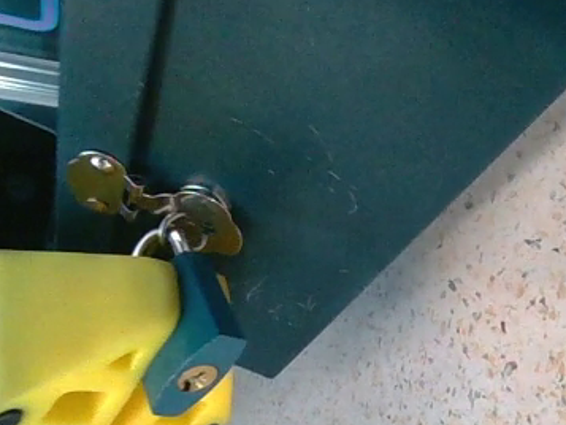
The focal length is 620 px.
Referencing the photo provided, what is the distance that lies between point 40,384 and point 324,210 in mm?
61

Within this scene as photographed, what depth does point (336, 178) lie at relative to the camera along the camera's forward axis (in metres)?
0.119

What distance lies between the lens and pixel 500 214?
177mm

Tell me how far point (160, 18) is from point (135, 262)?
50mm

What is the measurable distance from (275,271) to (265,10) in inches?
2.74

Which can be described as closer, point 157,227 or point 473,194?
point 157,227

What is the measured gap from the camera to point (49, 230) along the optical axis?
20.3 cm

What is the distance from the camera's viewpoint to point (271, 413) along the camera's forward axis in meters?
0.361

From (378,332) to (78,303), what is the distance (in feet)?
0.476

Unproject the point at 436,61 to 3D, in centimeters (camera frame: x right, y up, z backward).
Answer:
(2.3, 2.3, -9.4)

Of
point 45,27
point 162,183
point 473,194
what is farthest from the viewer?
point 45,27

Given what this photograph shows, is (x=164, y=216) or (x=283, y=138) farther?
(x=164, y=216)

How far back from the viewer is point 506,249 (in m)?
0.172

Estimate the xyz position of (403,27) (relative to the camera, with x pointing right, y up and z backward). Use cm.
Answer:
(1.7, 2.6, -9.1)

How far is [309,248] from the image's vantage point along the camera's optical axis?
139 millimetres

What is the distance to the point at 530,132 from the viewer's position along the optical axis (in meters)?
0.168

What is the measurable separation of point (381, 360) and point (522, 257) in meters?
0.090

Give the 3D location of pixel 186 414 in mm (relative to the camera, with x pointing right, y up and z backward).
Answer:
(-22, -46, -141)

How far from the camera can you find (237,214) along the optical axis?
133 millimetres

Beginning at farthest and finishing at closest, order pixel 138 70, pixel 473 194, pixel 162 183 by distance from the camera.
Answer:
pixel 473 194 > pixel 162 183 > pixel 138 70

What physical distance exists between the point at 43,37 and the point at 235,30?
76.6cm

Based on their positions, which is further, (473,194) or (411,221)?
(473,194)

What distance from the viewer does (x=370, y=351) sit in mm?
247
